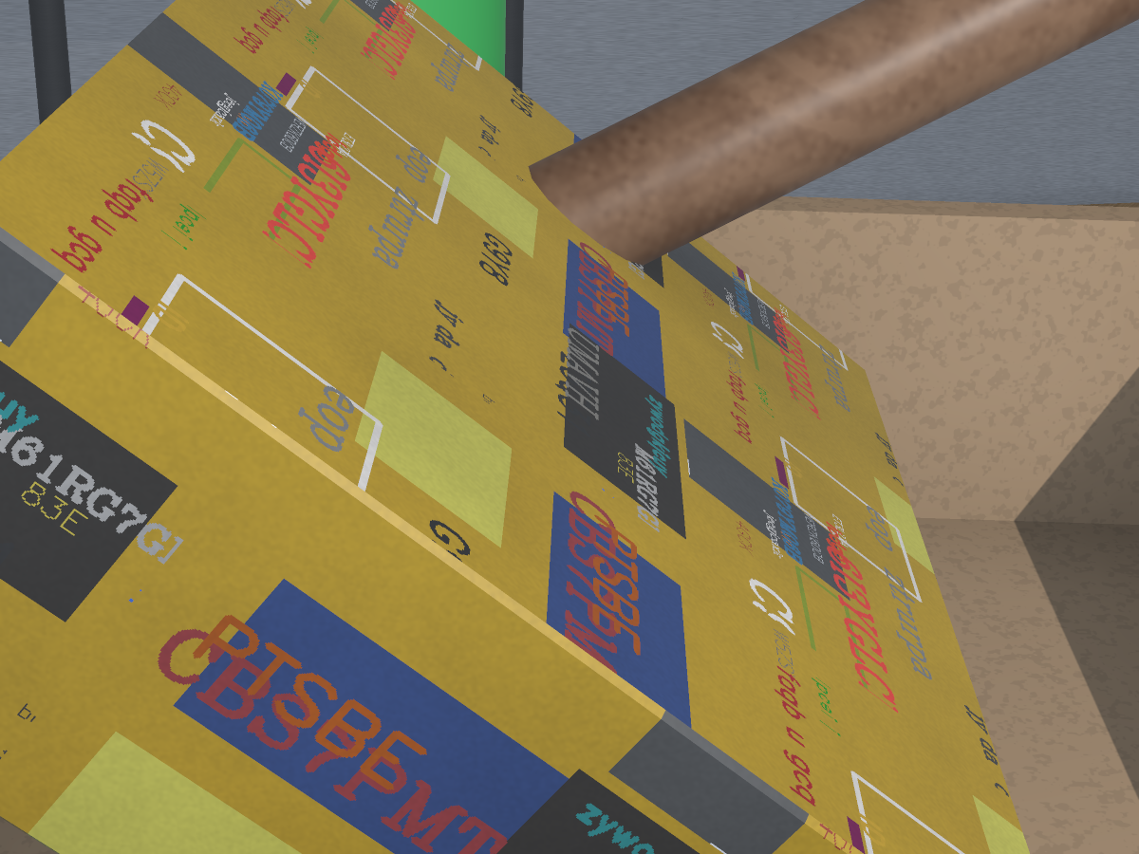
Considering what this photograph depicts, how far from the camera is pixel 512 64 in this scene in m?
1.590

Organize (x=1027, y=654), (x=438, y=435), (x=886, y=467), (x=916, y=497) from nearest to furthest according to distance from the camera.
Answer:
(x=438, y=435)
(x=886, y=467)
(x=1027, y=654)
(x=916, y=497)

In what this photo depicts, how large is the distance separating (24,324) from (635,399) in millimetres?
108

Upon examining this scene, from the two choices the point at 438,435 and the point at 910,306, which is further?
the point at 910,306

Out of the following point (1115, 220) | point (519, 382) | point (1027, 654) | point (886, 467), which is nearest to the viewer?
point (519, 382)

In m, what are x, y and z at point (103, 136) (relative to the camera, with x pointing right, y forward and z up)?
(-0.052, 0.206, 0.032)

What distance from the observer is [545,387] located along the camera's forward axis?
0.243 m

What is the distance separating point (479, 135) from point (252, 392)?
0.142m

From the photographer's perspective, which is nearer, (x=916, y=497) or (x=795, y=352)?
(x=795, y=352)

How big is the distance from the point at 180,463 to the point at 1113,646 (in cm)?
24.5

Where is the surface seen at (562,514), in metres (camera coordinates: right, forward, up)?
(-0.001, 0.215, -0.010)

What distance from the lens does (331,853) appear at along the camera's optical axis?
0.660ft

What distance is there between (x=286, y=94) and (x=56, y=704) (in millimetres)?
102

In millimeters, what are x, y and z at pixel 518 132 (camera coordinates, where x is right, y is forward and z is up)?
(-9, 337, 54)

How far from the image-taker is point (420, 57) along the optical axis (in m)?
0.328

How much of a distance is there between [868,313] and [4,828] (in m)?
0.207

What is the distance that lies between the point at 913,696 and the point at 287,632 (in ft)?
0.323

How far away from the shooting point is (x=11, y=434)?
18.1 cm

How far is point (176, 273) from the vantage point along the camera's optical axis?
0.631ft

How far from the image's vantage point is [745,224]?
39.6cm

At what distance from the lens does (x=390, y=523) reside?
0.185 metres

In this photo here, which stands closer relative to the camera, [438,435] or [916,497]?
[438,435]

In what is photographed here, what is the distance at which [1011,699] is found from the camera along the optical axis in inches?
13.92
